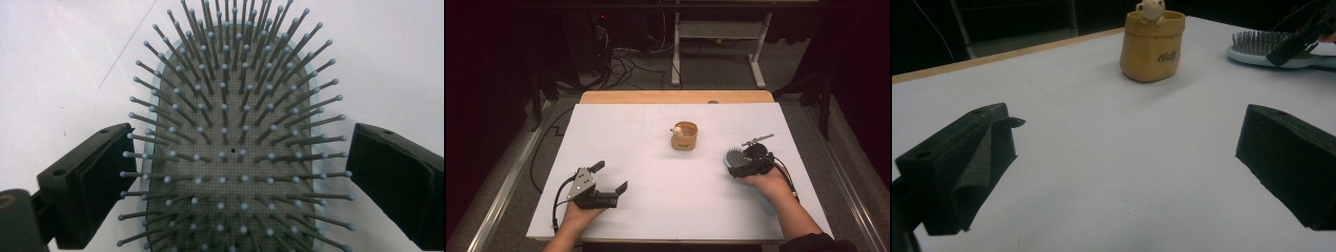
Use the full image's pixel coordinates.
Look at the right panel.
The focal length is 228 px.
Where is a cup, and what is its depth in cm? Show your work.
Location: (1151, 49)
Opposite edges: (1124, 37), (1180, 45)
Span in the image = sqrt((1180 - 1124)^2 + (45 - 37)^2) = 57 px
Real span ≈ 10.0 cm
Depth = focal length * real span / span in the image = 228 * 10.0 / 57 = 40.0 cm
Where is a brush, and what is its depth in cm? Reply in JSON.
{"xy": [1259, 44], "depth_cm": 50.6}
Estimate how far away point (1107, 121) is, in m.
0.325
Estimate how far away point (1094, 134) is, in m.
0.301
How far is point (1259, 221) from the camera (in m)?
0.202
